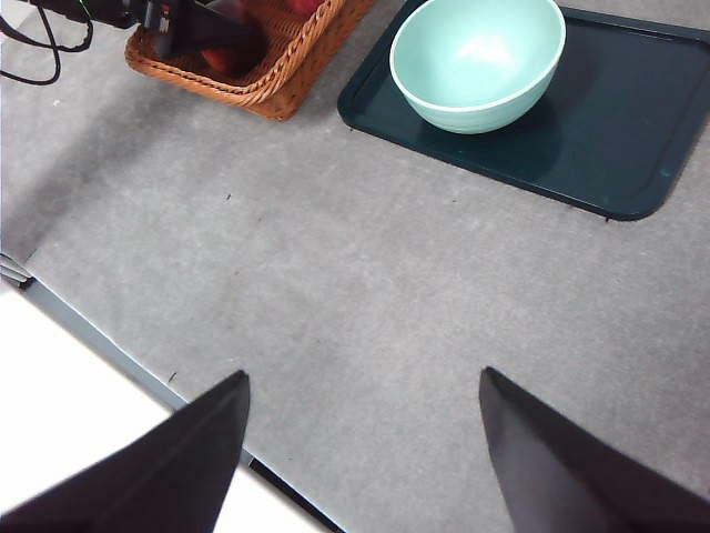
If I pad the canvas so the dark tray at column 602, row 147 ends up centred, which side needs no padding, right or left?
left
To get the dark tray at column 602, row 147 out of the picture by the shortest sideways route, do I slide it right or left?
right
